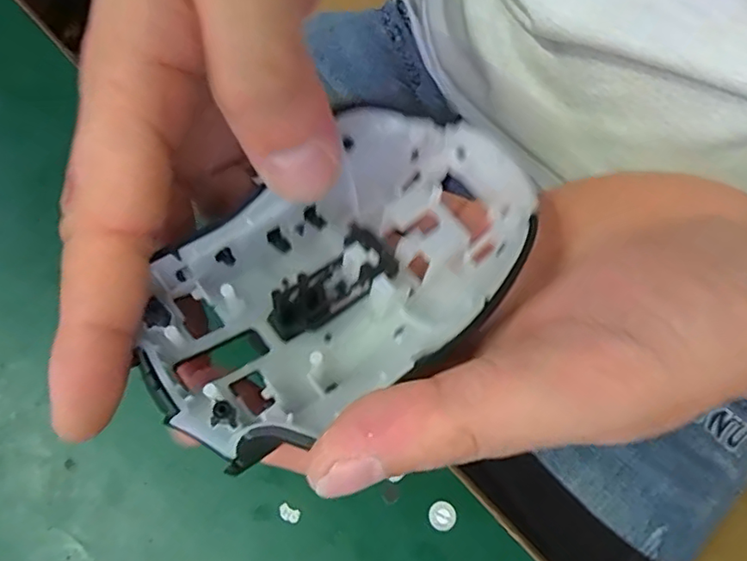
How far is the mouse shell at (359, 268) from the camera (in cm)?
16.7
